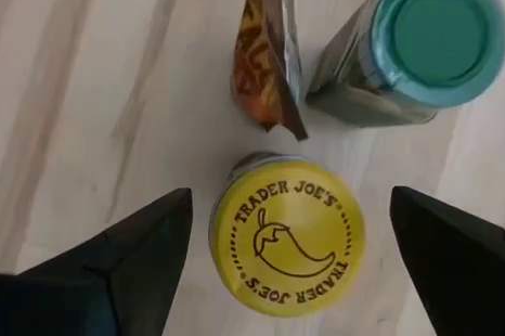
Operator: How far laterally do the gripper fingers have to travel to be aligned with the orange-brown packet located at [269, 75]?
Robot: Left: 0.3in.
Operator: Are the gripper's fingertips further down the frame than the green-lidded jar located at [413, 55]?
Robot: Yes.
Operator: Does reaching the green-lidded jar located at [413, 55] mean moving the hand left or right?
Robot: Right.
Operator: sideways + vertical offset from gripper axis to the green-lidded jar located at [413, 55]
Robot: Right: 1.5in / up: 1.7in.
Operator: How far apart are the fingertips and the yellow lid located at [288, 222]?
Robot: About 0.3in.
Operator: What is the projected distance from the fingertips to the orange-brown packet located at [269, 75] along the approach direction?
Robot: About 0.5in.
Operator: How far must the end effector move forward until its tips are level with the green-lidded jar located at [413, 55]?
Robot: About 0.6in.
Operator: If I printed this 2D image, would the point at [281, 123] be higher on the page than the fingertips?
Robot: Yes.
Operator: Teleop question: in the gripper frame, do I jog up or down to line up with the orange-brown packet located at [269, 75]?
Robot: Up.
